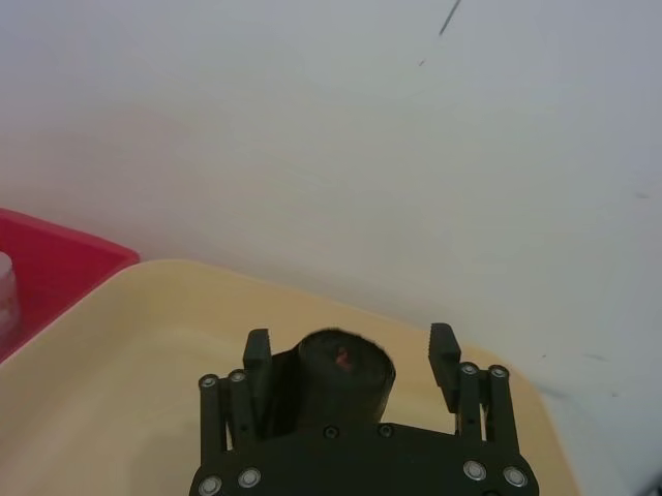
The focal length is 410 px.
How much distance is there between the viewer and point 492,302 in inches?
14.42

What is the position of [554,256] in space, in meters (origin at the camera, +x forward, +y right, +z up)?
(0.330, 0.184, -0.007)

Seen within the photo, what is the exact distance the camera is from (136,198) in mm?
397

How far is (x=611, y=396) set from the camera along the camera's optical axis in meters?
0.387

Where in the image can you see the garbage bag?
(335,374)

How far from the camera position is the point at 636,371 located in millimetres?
366

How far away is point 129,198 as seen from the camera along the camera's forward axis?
39.9 centimetres

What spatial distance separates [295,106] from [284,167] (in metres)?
0.052

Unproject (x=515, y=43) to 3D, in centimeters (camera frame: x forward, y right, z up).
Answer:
(26.2, 12.1, 13.3)

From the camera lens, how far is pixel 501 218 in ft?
1.065

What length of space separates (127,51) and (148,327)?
22.6cm

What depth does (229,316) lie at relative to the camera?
1.169ft

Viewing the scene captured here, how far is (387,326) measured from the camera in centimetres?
32.2

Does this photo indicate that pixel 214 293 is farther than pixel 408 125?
Yes

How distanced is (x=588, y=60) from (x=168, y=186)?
346mm

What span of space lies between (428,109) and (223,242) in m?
0.225

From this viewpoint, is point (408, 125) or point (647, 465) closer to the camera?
point (408, 125)

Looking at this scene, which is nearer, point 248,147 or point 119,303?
point 119,303
